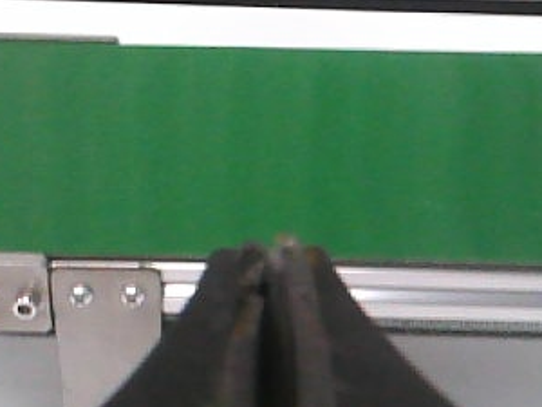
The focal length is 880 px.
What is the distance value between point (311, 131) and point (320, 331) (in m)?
0.251

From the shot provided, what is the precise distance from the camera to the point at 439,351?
1.143 ft

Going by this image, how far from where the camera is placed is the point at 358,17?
0.588 meters

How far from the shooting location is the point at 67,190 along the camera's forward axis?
305 mm

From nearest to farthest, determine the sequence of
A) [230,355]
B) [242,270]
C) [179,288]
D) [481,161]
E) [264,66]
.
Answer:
[230,355]
[242,270]
[179,288]
[481,161]
[264,66]

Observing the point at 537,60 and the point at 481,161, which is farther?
the point at 537,60

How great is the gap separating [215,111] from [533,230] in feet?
0.427

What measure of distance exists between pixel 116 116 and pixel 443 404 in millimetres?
280

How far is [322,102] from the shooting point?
36.1 centimetres

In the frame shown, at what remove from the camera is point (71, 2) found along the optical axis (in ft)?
1.937

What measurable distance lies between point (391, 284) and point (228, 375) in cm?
19.8

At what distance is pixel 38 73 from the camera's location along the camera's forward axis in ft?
1.217

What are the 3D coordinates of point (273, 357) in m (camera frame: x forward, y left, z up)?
(0.111, 0.000, -0.019)

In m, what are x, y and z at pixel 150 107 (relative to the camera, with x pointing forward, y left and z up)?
(0.352, 0.048, 0.038)

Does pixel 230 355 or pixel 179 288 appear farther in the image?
pixel 179 288

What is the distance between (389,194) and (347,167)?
0.021m

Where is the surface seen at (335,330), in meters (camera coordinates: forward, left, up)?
(0.096, -0.007, -0.013)

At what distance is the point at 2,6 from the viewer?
0.582 metres

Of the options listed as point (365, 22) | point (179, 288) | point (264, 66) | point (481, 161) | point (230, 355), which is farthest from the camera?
point (365, 22)

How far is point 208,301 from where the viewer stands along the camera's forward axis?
0.104 metres

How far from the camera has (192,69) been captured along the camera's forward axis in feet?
1.244

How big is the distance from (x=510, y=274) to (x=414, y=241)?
0.101ft
